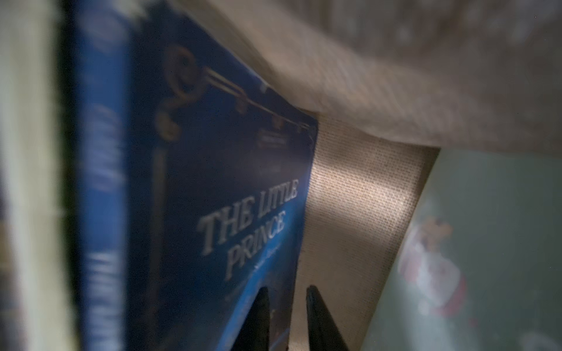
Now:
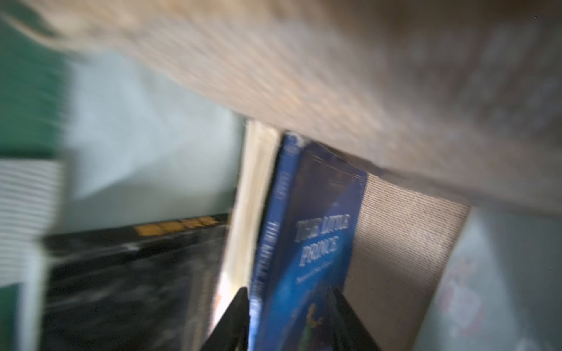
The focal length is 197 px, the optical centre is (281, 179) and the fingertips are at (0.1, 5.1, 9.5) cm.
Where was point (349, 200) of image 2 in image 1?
[296, 160]
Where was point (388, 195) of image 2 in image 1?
[343, 148]
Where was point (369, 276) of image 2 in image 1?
[326, 247]
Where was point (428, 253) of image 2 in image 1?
[390, 213]
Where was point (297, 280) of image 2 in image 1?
[224, 301]
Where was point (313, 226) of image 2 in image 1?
[241, 213]
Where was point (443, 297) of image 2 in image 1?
[408, 263]
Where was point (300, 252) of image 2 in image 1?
[222, 261]
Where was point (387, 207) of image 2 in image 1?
[342, 164]
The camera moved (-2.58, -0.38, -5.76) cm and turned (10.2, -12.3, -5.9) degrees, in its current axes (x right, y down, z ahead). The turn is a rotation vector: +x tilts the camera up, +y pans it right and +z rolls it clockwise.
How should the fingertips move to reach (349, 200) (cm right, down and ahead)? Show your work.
Match in image 1: (296, 160)
Lens distortion: small
With the camera's turn undone = (296, 160) rotated by (-10.2, 12.3, 5.9) degrees = (340, 199)
Disparity in x = 340 - 349 = -9 px, too small to triangulate
Estimated depth ~ 18.4 cm
Right of the camera ~ 6.3 cm
Down from the camera ~ 1.8 cm
From the fingertips = (right, down, depth) - fingertips = (6.3, 1.8, 18.4) - (0.1, 5.1, 9.5) = (6.2, -3.3, 8.9) cm
Between the fingers? no
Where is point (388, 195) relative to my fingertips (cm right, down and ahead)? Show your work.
Match in image 1: (343, 148)
Lens distortion: small
With the camera's turn undone = (343, 148) rotated by (-10.2, 12.3, 5.9) degrees = (394, 192)
Disparity in x = 394 - 388 = 6 px, too small to triangulate
Estimated depth ~ 20.4 cm
Right of the camera ~ 11.0 cm
Down from the camera ~ 1.5 cm
From the fingertips = (right, down, depth) - fingertips = (11.0, 1.5, 20.4) - (0.1, 5.1, 9.5) = (10.9, -3.6, 10.9) cm
Between the fingers? no
